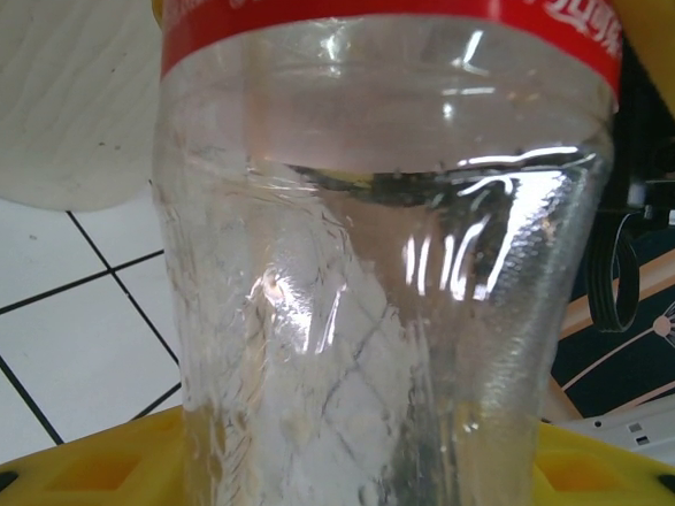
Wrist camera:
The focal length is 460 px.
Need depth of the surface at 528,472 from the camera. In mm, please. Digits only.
61

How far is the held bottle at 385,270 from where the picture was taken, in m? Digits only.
0.060

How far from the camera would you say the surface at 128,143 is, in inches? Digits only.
11.6

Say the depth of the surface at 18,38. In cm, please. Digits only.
22.1

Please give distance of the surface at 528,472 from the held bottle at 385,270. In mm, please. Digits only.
33

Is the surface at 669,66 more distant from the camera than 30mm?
yes

